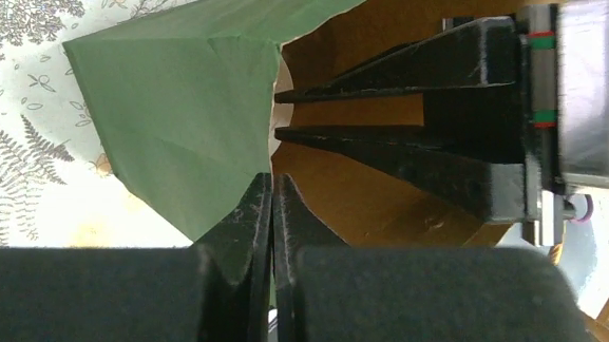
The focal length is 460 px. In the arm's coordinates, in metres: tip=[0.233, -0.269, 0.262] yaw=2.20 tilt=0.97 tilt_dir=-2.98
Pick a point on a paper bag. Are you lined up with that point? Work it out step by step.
Paper bag: at (175, 72)
Spot straight below the gripper: (106, 130)
Offset right in the picture ≈ -0.019 m, ignoring height (the point only appears right of the landing spot because of the viewpoint)
Offset up in the picture ≈ 0.036 m
Picture right, in the arm's axes = (cos(yaw), sin(yaw)) = (cos(2.20), sin(2.20)) = (-0.589, 0.808)
Picture up, in the arm's axes = (-sin(yaw), cos(yaw)) = (-0.808, -0.589)
Move = offset right × picture right + offset up × picture up = -0.019 × (-0.589, 0.808) + 0.036 × (-0.808, -0.589) = (-0.018, -0.037) m
New position = tip + move = (0.233, -0.269) + (-0.018, -0.037) = (0.215, -0.306) m
Distance to move = √((-0.018)² + (-0.037)²) = 0.041 m
Lined up (within 0.02 m)? 0.041 ≥ 0.02, so no
